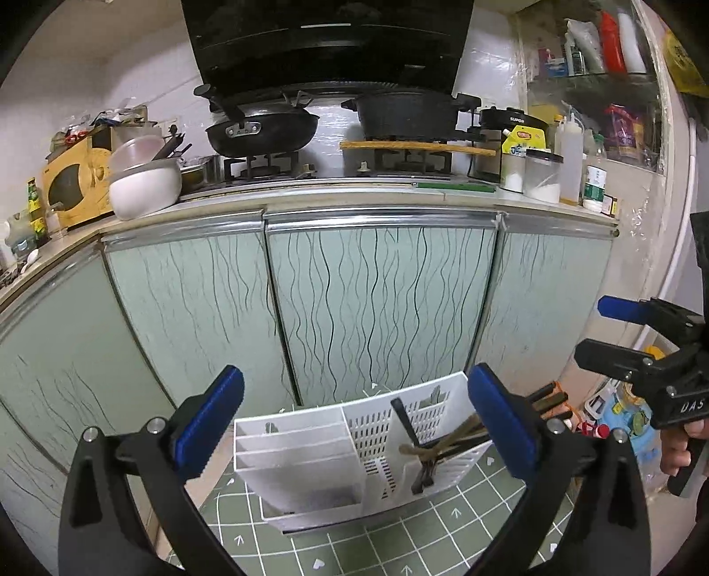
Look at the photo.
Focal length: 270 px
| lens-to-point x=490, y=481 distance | 30 cm |
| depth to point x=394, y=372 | 65 cm |
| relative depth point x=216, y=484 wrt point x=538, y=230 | -16 cm |
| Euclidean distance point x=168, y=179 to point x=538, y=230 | 79 cm |
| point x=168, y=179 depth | 45 cm |
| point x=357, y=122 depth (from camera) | 86 cm |
